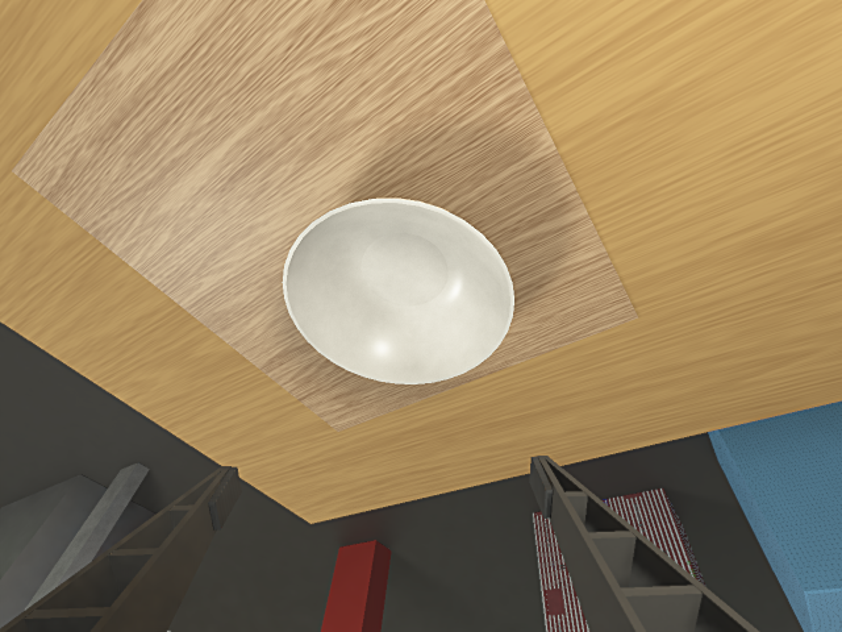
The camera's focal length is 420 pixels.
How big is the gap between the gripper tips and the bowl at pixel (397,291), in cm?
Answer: 28.7
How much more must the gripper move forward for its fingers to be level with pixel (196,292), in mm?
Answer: 317
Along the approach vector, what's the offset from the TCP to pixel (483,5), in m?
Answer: 0.200
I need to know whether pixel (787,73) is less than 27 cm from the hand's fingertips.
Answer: no
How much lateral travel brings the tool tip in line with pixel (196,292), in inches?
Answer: left 8.2
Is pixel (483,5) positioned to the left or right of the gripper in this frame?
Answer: right
